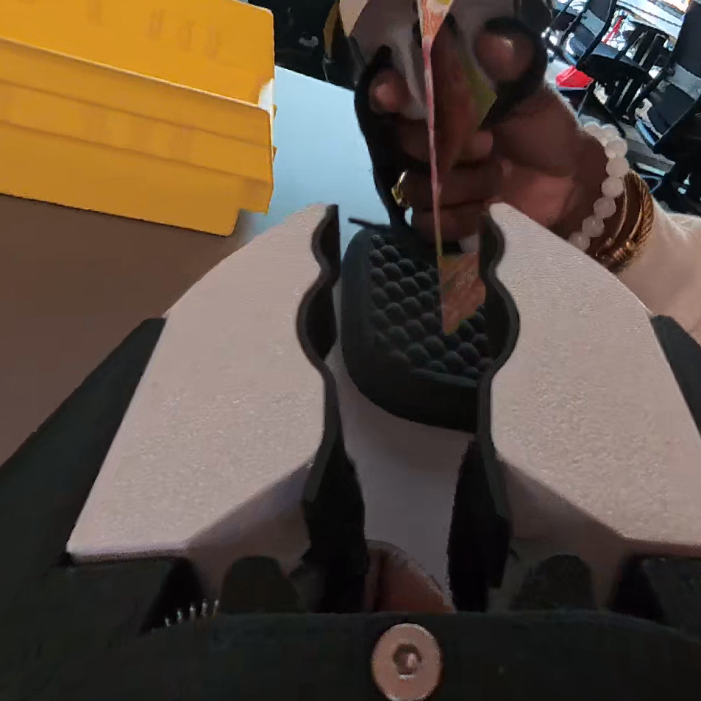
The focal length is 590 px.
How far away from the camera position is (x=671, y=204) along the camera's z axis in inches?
97.98

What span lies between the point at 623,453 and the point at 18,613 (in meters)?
0.066

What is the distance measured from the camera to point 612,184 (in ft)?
0.906

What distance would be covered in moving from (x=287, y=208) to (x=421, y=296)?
0.140 metres

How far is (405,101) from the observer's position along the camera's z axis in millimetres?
205

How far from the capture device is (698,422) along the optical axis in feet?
0.240

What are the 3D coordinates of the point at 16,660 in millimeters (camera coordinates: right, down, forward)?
(-29, 26, 62)

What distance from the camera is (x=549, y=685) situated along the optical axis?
52mm

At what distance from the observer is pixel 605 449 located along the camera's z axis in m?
0.072

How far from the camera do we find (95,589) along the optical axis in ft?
0.218

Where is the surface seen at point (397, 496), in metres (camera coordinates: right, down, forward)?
(0.026, 0.065, 0.301)

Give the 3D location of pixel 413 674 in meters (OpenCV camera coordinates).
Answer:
(0.006, 0.028, 0.058)

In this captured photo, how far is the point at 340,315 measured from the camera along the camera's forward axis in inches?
15.31

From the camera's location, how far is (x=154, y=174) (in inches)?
14.29
